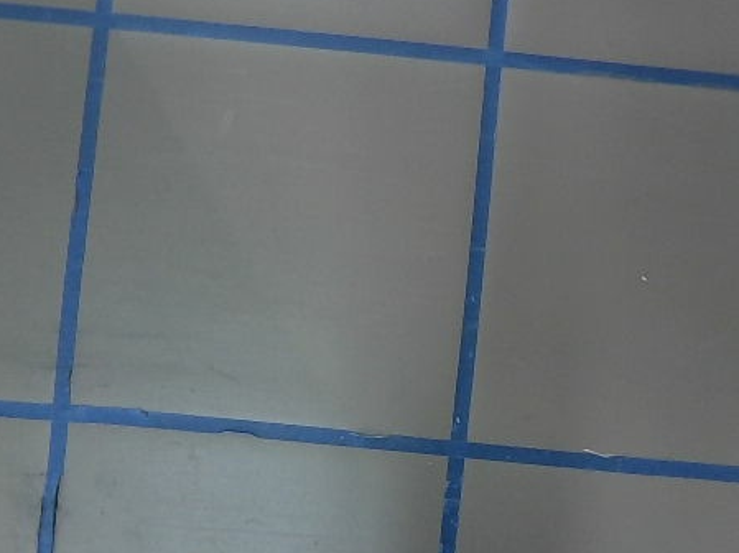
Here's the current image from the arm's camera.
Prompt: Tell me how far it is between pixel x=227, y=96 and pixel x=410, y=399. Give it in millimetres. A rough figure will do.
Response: I get 215 millimeters.

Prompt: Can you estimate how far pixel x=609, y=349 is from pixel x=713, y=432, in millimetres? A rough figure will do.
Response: Somewhere around 80 millimeters.

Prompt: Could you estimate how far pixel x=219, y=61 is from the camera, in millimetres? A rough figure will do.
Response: Maybe 472 millimeters.

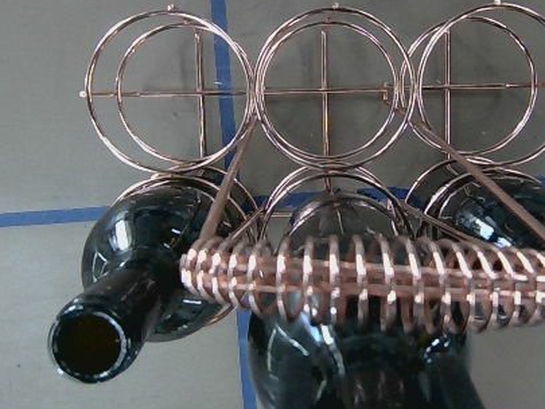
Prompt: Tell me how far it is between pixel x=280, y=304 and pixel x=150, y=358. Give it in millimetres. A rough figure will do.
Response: I get 375 millimeters.

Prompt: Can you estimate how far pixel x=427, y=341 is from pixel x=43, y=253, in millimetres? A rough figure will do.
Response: Somewhere around 369 millimeters.

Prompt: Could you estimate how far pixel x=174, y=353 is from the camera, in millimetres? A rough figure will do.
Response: Maybe 481 millimeters.

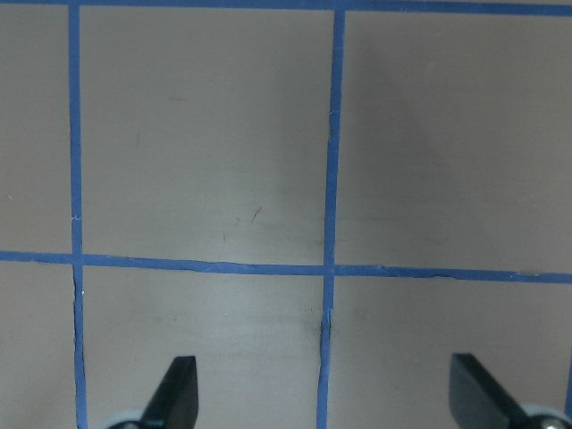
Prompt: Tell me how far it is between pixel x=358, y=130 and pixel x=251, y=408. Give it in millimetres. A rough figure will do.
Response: I get 290 millimeters.

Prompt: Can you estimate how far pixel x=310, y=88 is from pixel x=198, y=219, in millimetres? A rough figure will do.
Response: Somewhere around 159 millimeters.

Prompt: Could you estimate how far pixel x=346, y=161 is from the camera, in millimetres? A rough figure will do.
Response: Maybe 380 millimeters.

